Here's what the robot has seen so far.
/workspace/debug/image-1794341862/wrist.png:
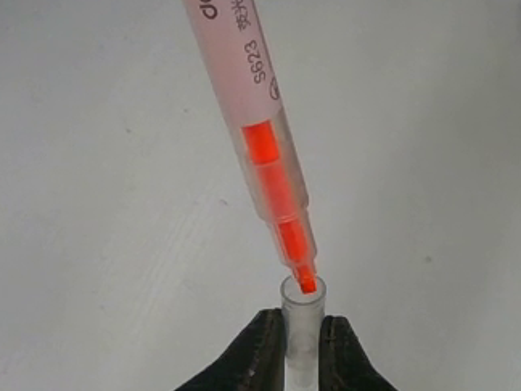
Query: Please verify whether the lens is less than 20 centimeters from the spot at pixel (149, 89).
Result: no
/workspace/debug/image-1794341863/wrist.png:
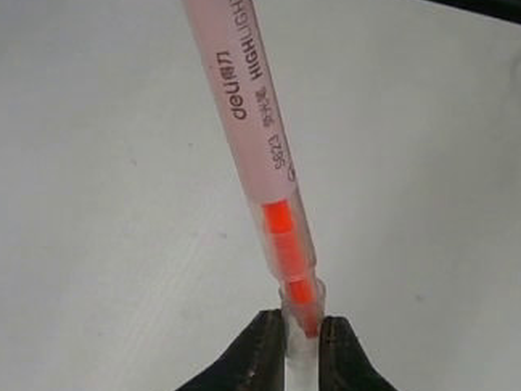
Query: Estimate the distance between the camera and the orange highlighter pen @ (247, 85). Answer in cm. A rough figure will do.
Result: 10
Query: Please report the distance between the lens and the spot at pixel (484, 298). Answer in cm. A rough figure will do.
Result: 41
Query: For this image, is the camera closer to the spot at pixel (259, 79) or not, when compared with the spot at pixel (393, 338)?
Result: yes
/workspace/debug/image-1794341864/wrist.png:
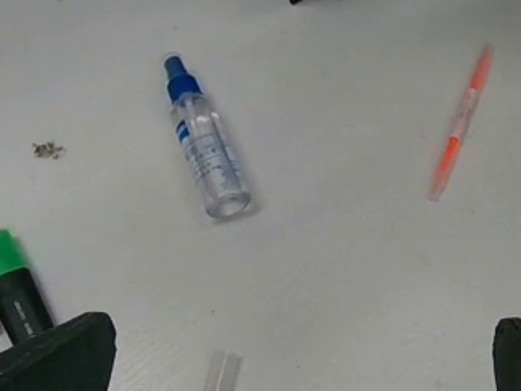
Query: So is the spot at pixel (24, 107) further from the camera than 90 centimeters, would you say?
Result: no
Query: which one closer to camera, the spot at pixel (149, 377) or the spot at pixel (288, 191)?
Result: spot at pixel (149, 377)
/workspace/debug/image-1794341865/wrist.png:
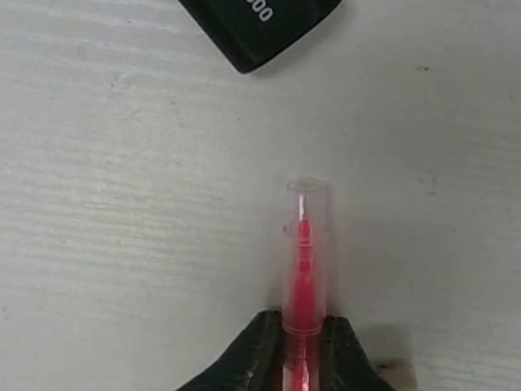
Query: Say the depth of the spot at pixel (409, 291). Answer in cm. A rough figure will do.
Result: 14
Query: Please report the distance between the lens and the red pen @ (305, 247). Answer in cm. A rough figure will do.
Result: 14
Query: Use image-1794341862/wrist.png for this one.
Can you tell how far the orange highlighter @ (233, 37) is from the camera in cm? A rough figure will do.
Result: 9
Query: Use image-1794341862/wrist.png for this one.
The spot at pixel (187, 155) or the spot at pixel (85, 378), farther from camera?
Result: spot at pixel (187, 155)
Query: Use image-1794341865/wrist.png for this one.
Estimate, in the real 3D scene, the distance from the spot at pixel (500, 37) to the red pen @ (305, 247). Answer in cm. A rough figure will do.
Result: 6
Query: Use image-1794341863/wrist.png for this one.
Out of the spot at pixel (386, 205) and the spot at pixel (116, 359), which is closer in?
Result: spot at pixel (116, 359)
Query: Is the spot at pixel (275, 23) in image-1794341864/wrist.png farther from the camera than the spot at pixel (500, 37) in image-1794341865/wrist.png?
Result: yes
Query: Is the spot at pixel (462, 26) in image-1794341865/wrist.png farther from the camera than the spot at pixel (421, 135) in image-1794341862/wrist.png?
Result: no
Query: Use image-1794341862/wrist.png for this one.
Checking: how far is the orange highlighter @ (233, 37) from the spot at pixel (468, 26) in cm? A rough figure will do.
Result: 43
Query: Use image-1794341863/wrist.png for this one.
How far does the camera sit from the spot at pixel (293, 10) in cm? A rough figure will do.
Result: 47
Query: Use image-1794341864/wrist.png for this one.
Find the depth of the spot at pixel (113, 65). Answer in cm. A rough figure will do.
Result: 50
